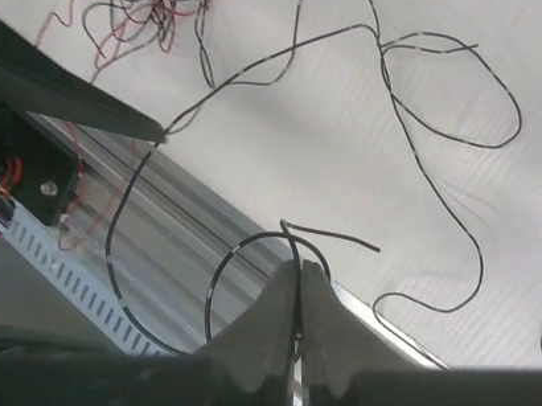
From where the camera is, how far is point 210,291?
0.397 metres

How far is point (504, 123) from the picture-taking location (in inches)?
11.65

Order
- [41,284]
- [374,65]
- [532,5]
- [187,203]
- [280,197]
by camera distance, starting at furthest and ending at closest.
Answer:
[41,284], [187,203], [280,197], [374,65], [532,5]

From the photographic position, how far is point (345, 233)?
0.345m

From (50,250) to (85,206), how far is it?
6.0 centimetres

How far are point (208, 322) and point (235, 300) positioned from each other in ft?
0.101

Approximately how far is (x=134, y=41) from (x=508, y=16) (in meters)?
0.276

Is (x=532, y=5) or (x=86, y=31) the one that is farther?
(x=86, y=31)

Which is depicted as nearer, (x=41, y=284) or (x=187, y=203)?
(x=187, y=203)

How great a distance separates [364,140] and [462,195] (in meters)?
0.071

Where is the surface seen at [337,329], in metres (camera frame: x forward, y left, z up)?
(0.090, -0.012, -0.022)

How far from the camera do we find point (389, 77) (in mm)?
325

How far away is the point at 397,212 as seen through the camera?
32.8cm

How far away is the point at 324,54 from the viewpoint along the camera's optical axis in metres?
0.344

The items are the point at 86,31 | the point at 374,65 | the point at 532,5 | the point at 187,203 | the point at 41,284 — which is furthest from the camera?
the point at 41,284

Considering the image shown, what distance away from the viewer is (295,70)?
0.354 metres

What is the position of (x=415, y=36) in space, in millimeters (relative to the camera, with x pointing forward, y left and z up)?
(316, -90, 103)

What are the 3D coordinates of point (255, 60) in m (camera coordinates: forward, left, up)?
(0.368, 0.010, 0.101)

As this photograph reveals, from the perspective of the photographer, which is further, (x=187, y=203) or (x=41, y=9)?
(x=41, y=9)

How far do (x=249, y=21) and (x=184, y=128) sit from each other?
3.67 inches

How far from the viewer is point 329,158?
34.7 centimetres

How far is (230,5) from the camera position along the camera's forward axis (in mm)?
374

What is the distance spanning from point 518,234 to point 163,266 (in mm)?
264
